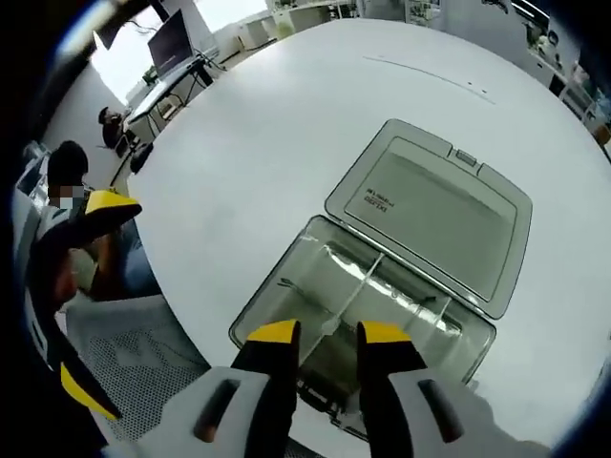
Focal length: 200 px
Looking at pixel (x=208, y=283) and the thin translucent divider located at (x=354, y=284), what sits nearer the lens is the thin translucent divider located at (x=354, y=284).
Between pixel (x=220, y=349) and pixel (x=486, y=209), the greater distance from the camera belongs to pixel (x=220, y=349).
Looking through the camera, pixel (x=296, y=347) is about 8.6 cm away.
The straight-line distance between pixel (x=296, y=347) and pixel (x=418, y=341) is 11.3 cm.
